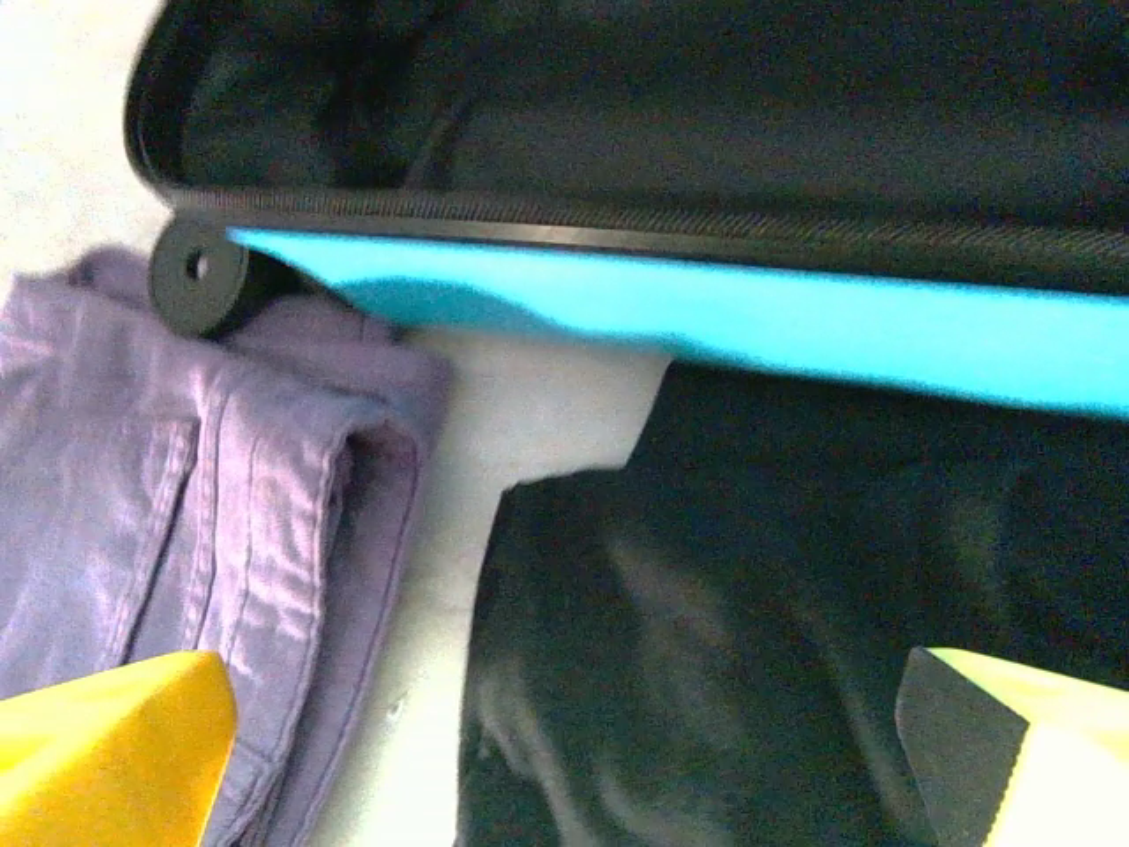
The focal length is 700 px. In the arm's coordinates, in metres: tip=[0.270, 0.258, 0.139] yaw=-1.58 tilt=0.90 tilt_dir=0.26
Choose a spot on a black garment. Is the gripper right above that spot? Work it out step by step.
Black garment: pixel (708, 671)
Spot straight below the gripper: (689, 698)
Gap right in the image ≈ 0.006 m
Gap up in the image ≈ 0.006 m
Image right, in the arm's axes = (cos(yaw), sin(yaw)) = (cos(-1.58), sin(-1.58)) = (-0.009, -1.000)
Image up, in the arm's axes = (-sin(yaw), cos(yaw)) = (1.000, -0.009)
Move = gap right · image right + gap up · image up = 0.006 · (-0.009, -1.000) + 0.006 · (1.000, -0.009) = (0.006, -0.006) m
Goal = tip + move = (0.270, 0.258) + (0.006, -0.006) = (0.276, 0.252) m
Length of the move = √(0.006² + (-0.006)²) = 0.008 m
Lined up (within 0.02 m)? 0.008 < 0.02, so yes
